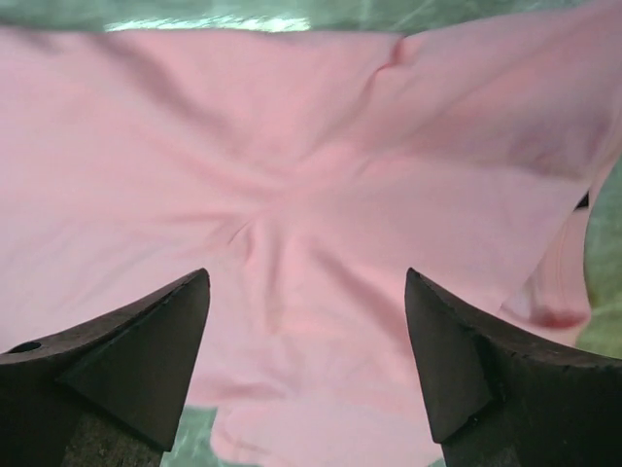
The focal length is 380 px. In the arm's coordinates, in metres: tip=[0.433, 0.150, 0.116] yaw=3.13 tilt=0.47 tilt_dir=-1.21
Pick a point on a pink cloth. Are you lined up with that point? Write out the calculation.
Pink cloth: at (307, 165)
Where the gripper would land: (340, 195)
Error right in the picture ≈ -0.020 m
Error up in the picture ≈ 0.018 m
Picture right, in the arm's axes = (cos(yaw), sin(yaw)) = (cos(3.13), sin(3.13)) = (-1.000, 0.012)
Picture up, in the arm's axes = (-sin(yaw), cos(yaw)) = (-0.012, -1.000)
Move = error right · picture right + error up · picture up = -0.020 · (-1.000, 0.012) + 0.018 · (-0.012, -1.000) = (0.020, -0.018) m
New position = tip + move = (0.433, 0.150) + (0.020, -0.018) = (0.453, 0.132) m
Length of the move = √(0.020² + (-0.018)²) = 0.027 m
Lined up (within 0.02 m)? 0.027 ≥ 0.02, so no
